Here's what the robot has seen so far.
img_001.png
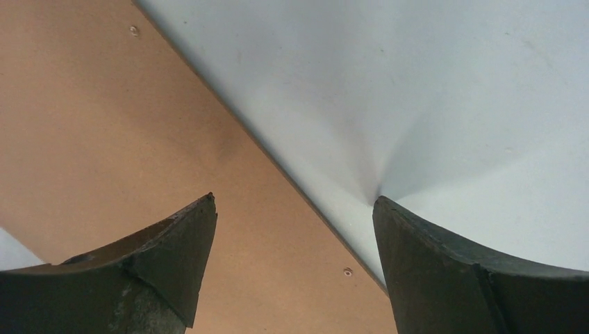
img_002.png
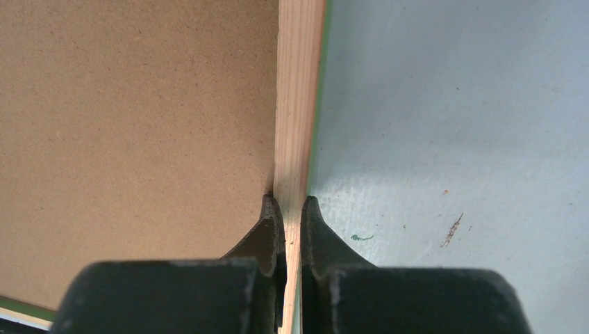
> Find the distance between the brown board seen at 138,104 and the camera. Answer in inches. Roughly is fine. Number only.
6
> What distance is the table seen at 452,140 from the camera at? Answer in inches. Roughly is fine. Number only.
5
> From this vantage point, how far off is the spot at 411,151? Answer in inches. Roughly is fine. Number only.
5
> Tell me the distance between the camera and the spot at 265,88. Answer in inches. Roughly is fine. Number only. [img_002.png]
5
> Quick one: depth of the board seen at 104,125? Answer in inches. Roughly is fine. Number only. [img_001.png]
7
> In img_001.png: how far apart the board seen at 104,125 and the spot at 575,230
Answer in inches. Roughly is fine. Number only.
10
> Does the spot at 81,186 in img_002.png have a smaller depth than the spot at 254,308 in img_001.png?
Yes
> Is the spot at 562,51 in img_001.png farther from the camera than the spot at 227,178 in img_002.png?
No
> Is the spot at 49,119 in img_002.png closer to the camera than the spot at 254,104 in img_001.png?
No
